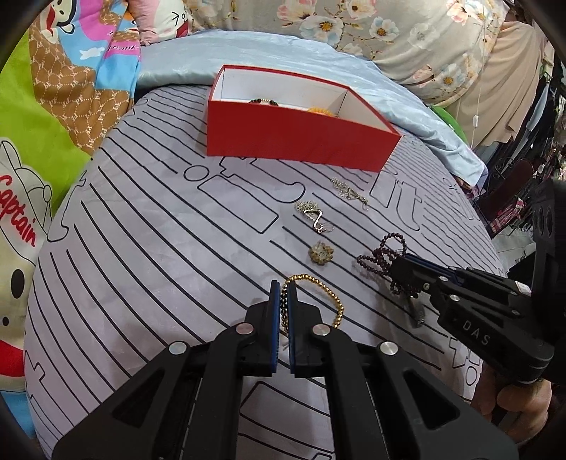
The spot at (x=260, y=276) lies at roughly 6.2 inches from the camera.
The spot at (x=435, y=213) lies at roughly 10.5 inches from the camera.
The spot at (x=147, y=279) lies at roughly 5.2 inches from the camera.
The spot at (x=324, y=364) lies at roughly 2.6 inches from the camera.
The spot at (x=349, y=189) lies at roughly 9.4 inches from the camera.
